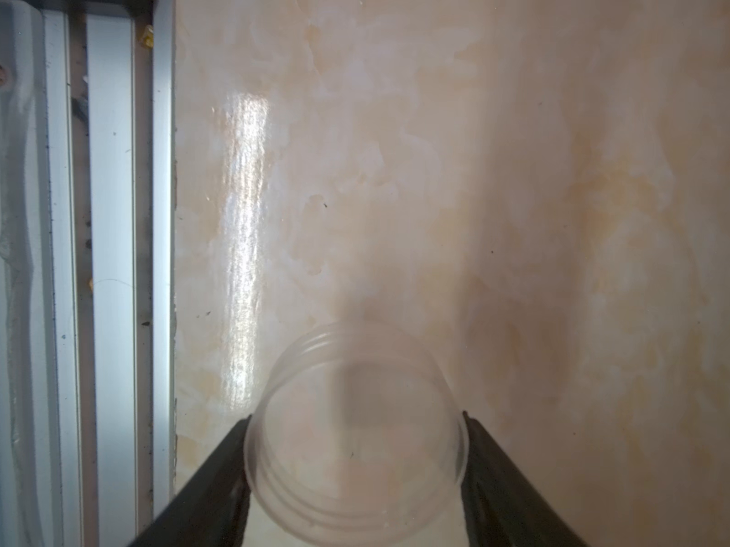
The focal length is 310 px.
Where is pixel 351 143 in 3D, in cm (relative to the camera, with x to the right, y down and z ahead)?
(-0.7, -5.7, 14.1)

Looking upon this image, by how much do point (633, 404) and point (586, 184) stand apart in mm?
110

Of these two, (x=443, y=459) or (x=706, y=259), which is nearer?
(x=443, y=459)

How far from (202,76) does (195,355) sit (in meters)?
0.125

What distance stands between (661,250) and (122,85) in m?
0.266

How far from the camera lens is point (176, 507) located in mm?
63

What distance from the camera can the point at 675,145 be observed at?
0.484 feet

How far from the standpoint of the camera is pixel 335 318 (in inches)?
6.03

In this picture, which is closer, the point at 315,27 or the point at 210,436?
the point at 315,27

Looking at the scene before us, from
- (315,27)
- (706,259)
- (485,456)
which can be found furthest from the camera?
(706,259)

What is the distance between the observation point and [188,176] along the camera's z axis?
14.1 cm

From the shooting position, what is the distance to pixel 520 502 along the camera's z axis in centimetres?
6.7

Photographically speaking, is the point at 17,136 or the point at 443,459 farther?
the point at 17,136

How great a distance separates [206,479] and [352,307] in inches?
3.64

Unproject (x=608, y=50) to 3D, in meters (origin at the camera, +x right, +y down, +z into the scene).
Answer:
(0.110, -0.094, 0.140)

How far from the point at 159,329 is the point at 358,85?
148mm

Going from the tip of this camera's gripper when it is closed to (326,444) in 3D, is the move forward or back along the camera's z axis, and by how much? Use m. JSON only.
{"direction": "forward", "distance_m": 0.061}

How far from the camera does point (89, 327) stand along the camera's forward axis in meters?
0.150

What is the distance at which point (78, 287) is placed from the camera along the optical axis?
0.483ft

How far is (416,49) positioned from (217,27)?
0.090 metres

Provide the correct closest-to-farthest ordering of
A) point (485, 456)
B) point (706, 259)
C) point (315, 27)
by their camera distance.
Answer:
1. point (485, 456)
2. point (315, 27)
3. point (706, 259)

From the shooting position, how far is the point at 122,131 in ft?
0.452

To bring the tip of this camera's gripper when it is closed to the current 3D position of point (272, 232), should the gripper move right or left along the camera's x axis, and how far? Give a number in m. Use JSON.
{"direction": "left", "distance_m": 0.042}

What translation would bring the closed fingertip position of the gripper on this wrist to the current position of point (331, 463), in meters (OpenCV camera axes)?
(-0.015, 0.044, 0.065)

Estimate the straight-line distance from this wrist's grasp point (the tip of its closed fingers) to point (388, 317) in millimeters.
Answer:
65

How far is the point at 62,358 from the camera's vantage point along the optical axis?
0.498 feet

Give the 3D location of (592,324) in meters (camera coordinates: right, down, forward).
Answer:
(0.114, 0.024, 0.159)
